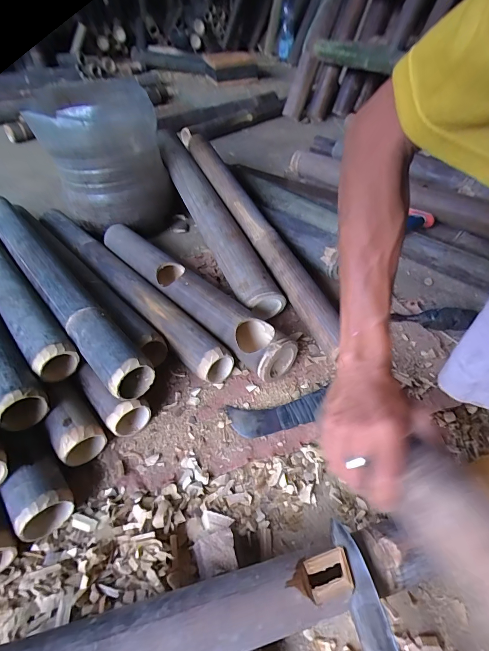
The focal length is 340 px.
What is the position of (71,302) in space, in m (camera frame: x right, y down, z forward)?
(-0.253, -0.033, 0.502)

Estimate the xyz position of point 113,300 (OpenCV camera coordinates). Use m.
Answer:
(-0.220, -0.042, 0.579)

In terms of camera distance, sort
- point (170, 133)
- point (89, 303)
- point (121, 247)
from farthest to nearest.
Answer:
point (170, 133) → point (121, 247) → point (89, 303)

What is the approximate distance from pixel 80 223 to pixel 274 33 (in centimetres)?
137.5

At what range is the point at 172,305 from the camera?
0.576 m

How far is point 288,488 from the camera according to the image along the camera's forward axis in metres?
0.423

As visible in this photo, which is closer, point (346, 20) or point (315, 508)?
point (315, 508)

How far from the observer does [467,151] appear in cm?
25.5

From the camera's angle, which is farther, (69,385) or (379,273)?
(69,385)

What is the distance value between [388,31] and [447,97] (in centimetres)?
107.1

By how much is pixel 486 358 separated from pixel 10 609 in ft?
1.590

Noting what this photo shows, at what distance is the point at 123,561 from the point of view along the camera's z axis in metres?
0.354

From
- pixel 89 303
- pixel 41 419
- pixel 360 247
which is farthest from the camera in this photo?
pixel 89 303

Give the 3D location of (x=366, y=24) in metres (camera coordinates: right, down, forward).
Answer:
(0.359, -0.888, 1.014)

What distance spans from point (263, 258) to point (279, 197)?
23.2cm

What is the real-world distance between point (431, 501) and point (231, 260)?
18.38 inches

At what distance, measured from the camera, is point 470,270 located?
2.046 ft

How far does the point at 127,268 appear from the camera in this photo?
2.176 ft

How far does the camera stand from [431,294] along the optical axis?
2.124 feet

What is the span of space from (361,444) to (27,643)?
12.45 inches

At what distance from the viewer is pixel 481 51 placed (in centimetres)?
20.2

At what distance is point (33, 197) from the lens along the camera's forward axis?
106.7 cm

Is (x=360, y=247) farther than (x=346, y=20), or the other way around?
(x=346, y=20)
